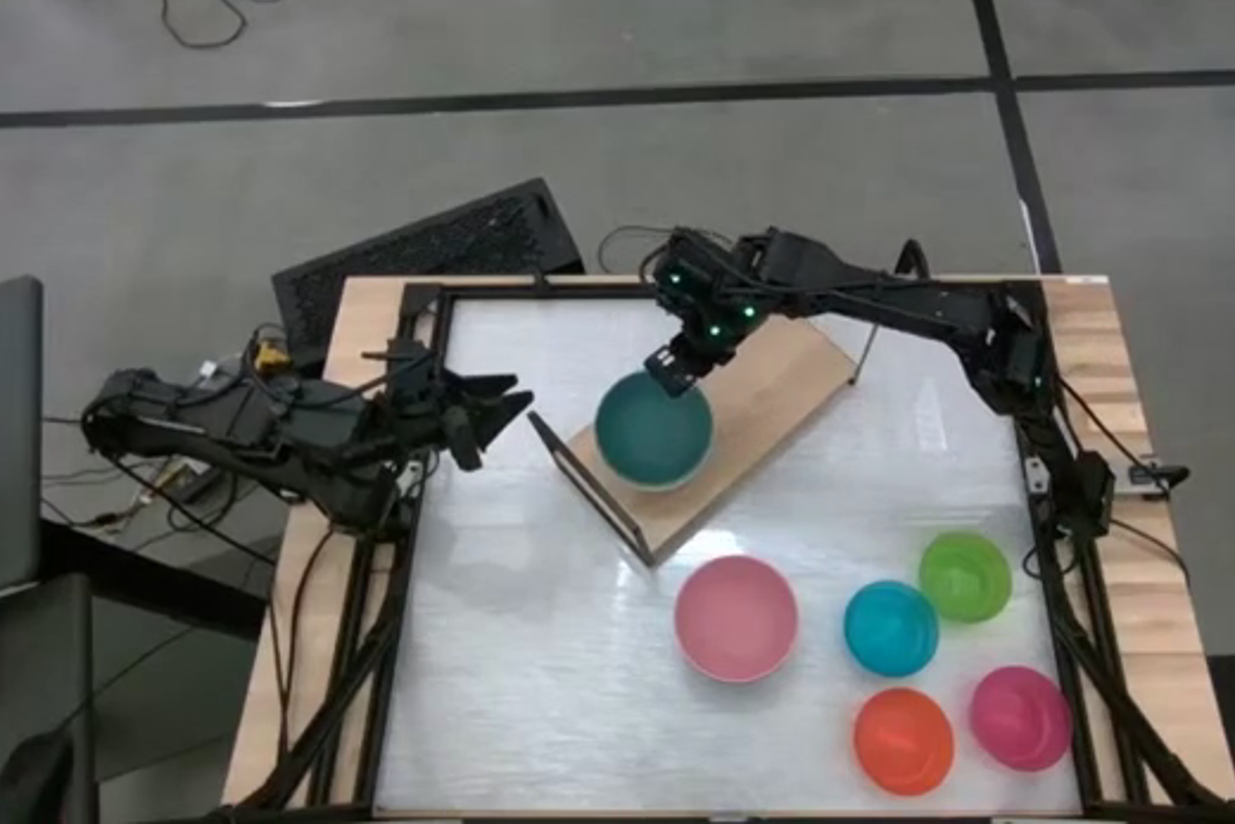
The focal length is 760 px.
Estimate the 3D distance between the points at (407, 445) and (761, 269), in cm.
38.3
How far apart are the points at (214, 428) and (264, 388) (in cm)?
5.6
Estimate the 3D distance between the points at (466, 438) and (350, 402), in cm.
10.1
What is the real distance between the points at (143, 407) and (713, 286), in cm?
56.7
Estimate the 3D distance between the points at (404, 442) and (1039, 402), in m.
0.622
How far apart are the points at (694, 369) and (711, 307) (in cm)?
7.2
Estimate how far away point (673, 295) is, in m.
0.838
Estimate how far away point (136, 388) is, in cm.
74.1
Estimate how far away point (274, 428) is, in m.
0.690
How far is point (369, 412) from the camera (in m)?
0.721
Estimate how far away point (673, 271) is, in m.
0.778
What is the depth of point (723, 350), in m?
0.868
